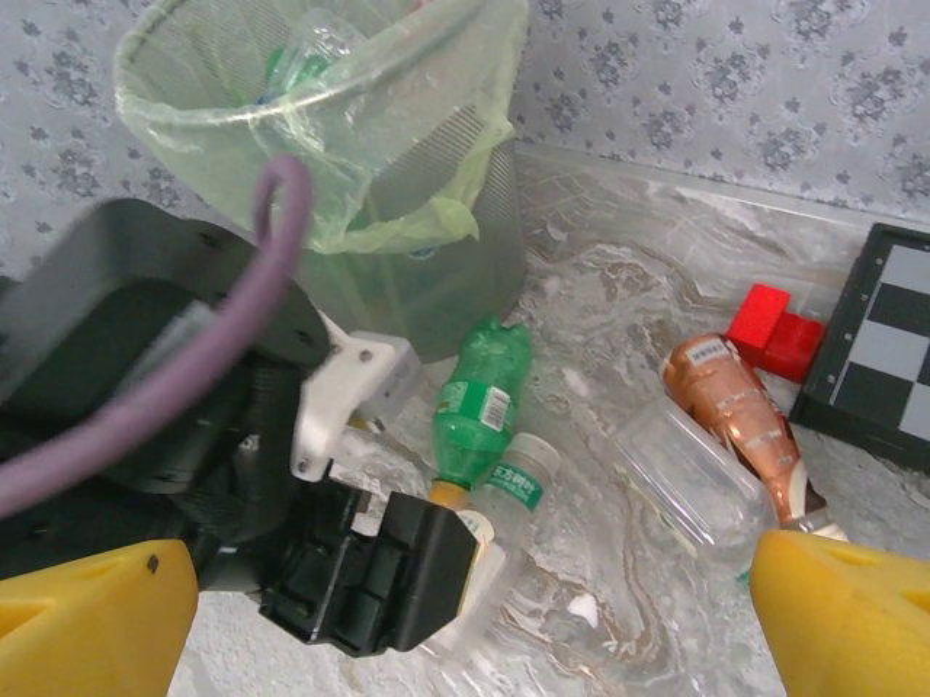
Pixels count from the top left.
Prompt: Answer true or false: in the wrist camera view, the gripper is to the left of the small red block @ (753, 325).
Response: true

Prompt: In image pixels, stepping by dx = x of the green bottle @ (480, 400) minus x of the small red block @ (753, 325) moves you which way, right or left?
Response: left

